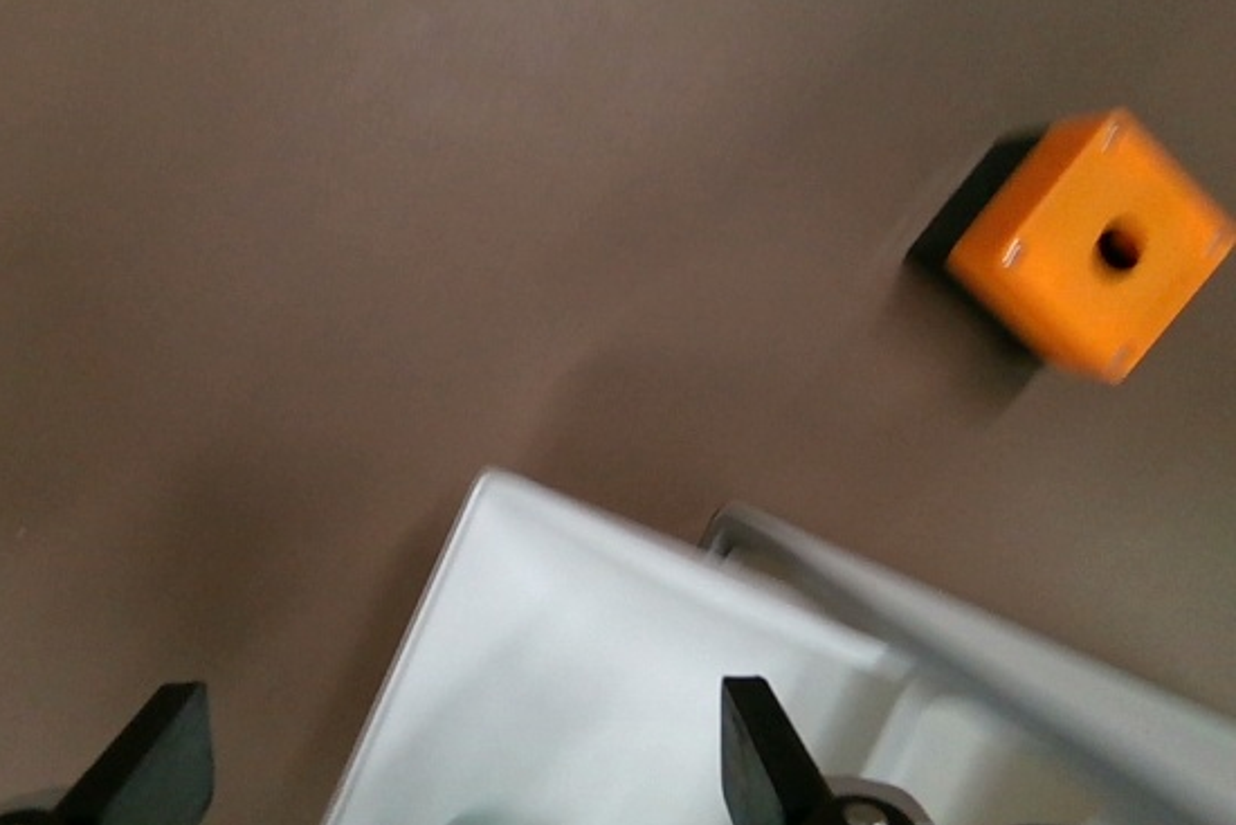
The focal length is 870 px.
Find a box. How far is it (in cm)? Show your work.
Position in the image: (1093, 243)
Edges: (1012, 173), (1176, 316)
Size in pixels = √((1176 - 1012)² + (316 - 173)²) = 218 px
Actual size ≈ 8.5 cm
Depth = focal length · actual size / size in pixels = 870 · 8.5 / 218 = 33.9 cm
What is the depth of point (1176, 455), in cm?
42.3
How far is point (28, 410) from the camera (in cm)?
34.7
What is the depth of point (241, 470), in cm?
36.2
